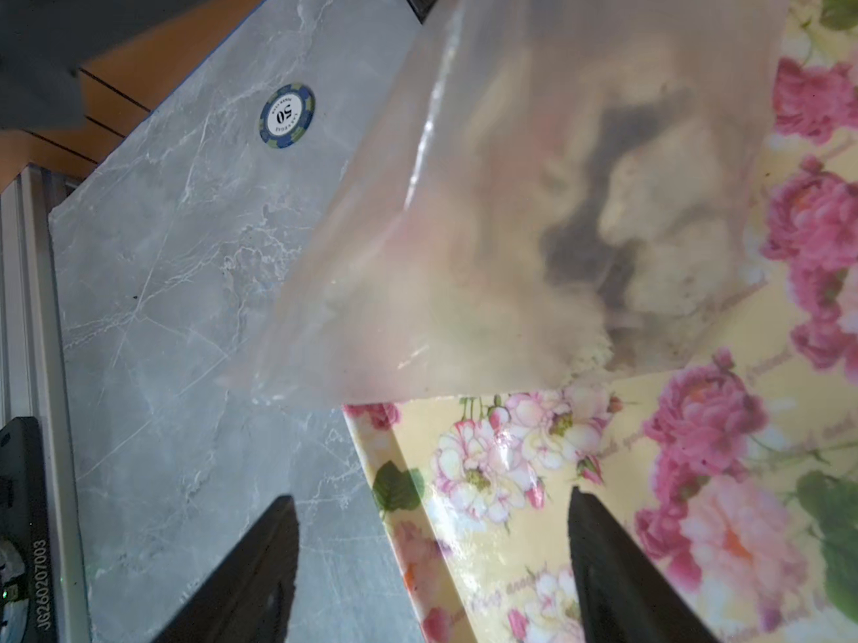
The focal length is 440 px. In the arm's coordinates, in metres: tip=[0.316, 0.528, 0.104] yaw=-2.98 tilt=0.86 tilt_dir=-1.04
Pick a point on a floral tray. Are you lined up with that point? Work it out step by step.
Floral tray: at (839, 477)
Spot straight below the gripper: (518, 480)
Offset right in the image ~ 0.096 m
Offset up in the image ~ 0.005 m
Image right, in the arm's axes = (cos(yaw), sin(yaw)) = (cos(-2.98), sin(-2.98)) = (-0.987, -0.161)
Image up, in the arm's axes = (-sin(yaw), cos(yaw)) = (0.161, -0.987)
Move = offset right * image right + offset up * image up = 0.096 * (-0.987, -0.161) + 0.005 * (0.161, -0.987) = (-0.094, -0.020) m
New position = tip + move = (0.316, 0.528) + (-0.094, -0.020) = (0.222, 0.508) m
Distance to move = sqrt((-0.094)**2 + (-0.020)**2) = 0.096 m
Lined up (within 0.02 m)? 0.096 >= 0.02, so no
